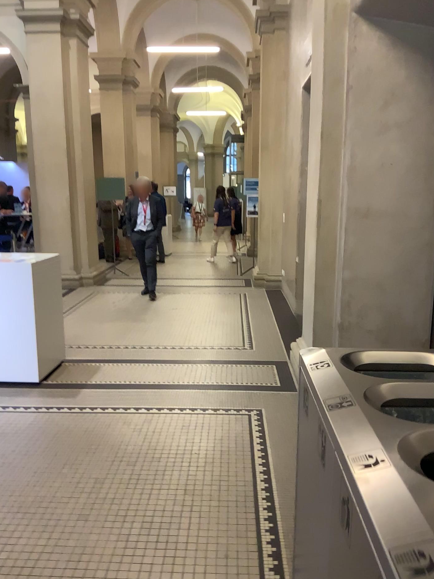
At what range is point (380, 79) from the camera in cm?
336

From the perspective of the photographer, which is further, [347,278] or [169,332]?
[169,332]

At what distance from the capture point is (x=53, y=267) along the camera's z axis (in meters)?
4.19

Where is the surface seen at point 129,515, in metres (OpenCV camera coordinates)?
(-0.42, 1.08, 2.37)

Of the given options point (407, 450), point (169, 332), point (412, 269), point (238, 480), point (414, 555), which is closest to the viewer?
point (414, 555)

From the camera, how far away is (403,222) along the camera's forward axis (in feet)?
11.4

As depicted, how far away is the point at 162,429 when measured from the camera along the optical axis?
10.5 feet

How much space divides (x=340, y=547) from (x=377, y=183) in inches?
115

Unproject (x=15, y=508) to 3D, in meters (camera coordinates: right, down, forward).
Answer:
(-0.98, 1.07, 2.42)

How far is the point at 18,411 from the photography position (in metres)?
3.51

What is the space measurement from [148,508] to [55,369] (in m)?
2.17

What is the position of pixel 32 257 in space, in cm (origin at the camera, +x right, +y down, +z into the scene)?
(-149, -26, 397)

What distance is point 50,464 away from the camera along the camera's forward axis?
9.20ft

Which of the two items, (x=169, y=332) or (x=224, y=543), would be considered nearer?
(x=224, y=543)

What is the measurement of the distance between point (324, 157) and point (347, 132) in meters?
0.24

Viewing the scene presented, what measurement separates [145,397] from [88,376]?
706 millimetres

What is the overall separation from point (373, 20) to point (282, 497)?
9.74ft

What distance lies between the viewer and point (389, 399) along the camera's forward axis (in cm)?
129

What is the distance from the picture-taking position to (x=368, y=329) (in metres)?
3.70

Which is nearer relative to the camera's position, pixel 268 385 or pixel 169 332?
pixel 268 385

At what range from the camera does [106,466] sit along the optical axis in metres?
2.77

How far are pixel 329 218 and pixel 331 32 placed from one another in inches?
51.6

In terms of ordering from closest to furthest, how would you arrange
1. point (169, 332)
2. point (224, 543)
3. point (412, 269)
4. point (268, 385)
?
point (224, 543)
point (412, 269)
point (268, 385)
point (169, 332)
